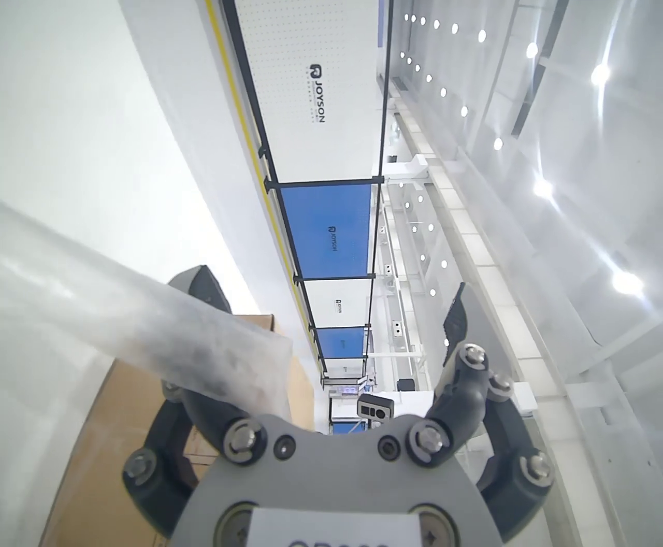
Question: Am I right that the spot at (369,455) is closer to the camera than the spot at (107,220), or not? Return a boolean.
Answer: True

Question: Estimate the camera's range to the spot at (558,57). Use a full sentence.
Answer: The spot at (558,57) sits 3.56 meters from the camera.

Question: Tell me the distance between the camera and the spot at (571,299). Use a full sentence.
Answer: The distance between the camera and the spot at (571,299) comes out to 4.00 meters.

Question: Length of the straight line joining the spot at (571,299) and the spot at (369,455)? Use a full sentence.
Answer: The estimated distance from the spot at (369,455) to the spot at (571,299) is 5.59 meters.

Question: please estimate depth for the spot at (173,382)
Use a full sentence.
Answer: The depth of the spot at (173,382) is 0.07 meters.

